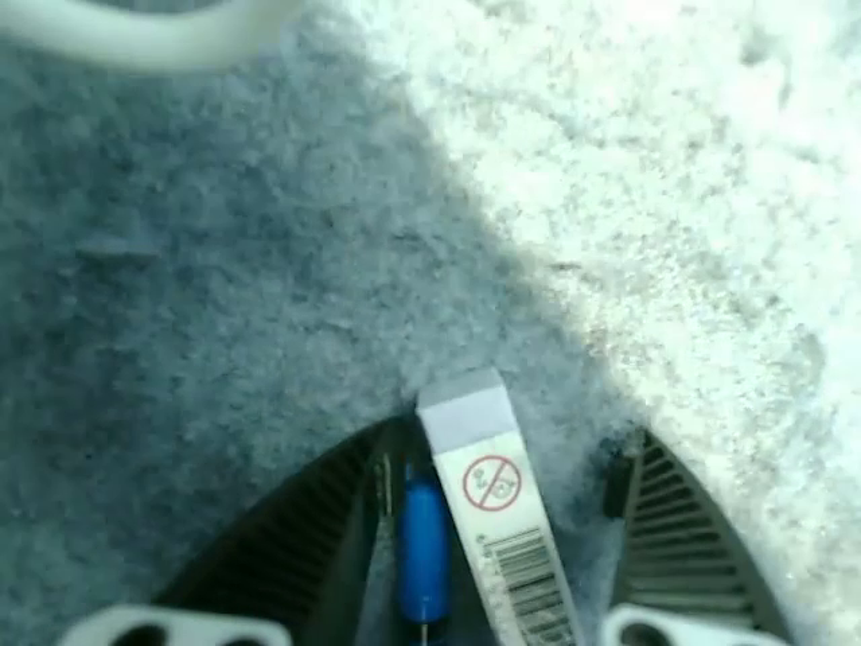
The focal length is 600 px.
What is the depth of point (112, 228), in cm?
10.8
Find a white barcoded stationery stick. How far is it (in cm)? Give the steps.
Location: (482, 464)
Edge pixels: (457, 533), (543, 505)
Size in pixels = √((543 − 457)² + (533 − 505)²) = 90 px
Actual size ≈ 1.5 cm
Depth = focal length × actual size / size in pixels = 600 × 1.5 / 90 = 10.0 cm
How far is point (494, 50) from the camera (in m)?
0.105
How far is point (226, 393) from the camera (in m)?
0.115
